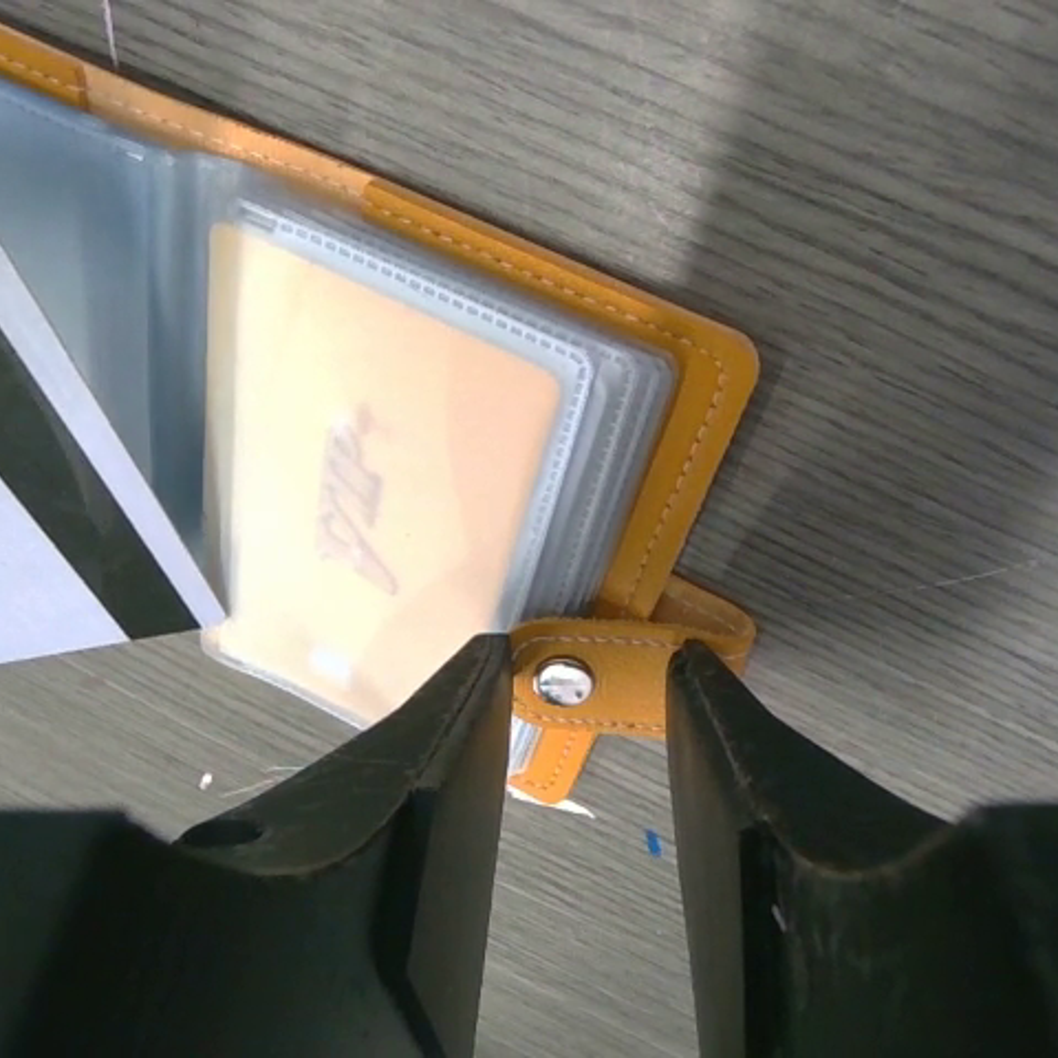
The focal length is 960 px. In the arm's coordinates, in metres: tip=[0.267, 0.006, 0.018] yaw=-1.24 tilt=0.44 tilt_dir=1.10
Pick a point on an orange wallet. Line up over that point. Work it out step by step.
Orange wallet: at (655, 611)
Going straight down, the gripper lands at: (582, 656)
Gap right in the picture: about 0.010 m
Gap up in the picture: about 0.007 m
Picture right, in the arm's axes = (cos(yaw), sin(yaw)) = (cos(-1.24), sin(-1.24)) = (0.325, -0.946)
Picture up, in the arm's axes = (-sin(yaw), cos(yaw)) = (0.946, 0.325)
Move = gap right * picture right + gap up * picture up = 0.010 * (0.325, -0.946) + 0.007 * (0.946, 0.325) = (0.010, -0.007) m
Goal = tip + move = (0.267, 0.006) + (0.010, -0.007) = (0.277, -0.001) m
Distance to move = sqrt(0.010^2 + (-0.007)^2) = 0.012 m
Lined up before moving (within 0.02 m)? 0.012 < 0.02, so yes
